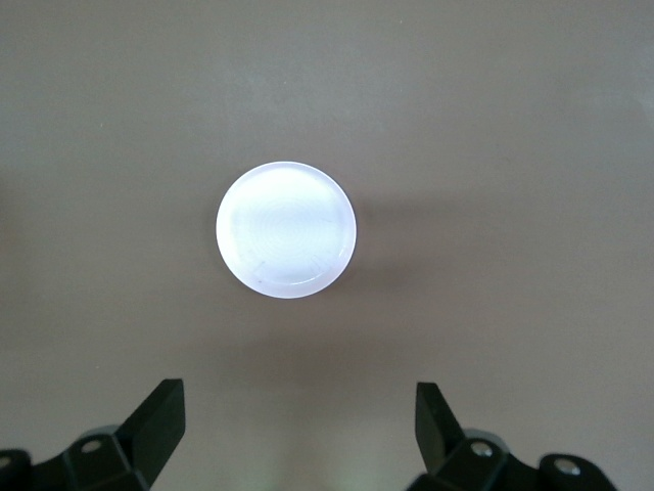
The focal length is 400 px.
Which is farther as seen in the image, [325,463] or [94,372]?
[325,463]

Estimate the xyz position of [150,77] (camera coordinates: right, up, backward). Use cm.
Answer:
(-22.5, 21.3, -49.2)

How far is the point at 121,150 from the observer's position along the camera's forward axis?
0.51 metres

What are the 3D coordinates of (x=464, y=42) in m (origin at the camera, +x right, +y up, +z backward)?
(0.169, 0.256, -0.491)

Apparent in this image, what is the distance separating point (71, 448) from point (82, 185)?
509 mm

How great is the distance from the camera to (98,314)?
0.56 m

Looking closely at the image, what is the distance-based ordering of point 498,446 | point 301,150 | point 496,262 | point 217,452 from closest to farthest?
point 498,446, point 301,150, point 496,262, point 217,452

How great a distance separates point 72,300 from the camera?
55.8cm

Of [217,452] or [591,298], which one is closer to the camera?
[591,298]

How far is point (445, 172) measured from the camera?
1.732 ft

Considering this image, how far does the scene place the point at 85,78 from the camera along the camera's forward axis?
0.49 m

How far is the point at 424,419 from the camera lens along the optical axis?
0.443 feet

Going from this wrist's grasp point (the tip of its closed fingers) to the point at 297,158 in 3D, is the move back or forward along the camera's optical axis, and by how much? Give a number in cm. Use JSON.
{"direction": "forward", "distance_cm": 35.5}

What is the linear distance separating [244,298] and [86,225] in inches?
9.28

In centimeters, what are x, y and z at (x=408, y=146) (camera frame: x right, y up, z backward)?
(10.3, 13.2, -51.9)

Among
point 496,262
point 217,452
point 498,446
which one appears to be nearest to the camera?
point 498,446

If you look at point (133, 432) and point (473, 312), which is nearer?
point (133, 432)

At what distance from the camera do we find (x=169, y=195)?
1.731ft

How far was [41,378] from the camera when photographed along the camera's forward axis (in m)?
0.59

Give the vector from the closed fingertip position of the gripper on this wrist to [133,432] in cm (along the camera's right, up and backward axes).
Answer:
(-4.7, 0.6, 4.9)

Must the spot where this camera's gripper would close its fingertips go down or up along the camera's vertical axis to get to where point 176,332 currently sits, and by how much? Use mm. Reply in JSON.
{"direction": "down", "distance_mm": 65}

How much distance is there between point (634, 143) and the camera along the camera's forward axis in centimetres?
52.4

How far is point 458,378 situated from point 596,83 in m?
0.45

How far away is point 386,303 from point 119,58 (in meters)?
0.47

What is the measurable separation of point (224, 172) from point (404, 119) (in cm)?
24.5

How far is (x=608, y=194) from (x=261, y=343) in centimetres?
53.0

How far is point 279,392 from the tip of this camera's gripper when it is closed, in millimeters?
468
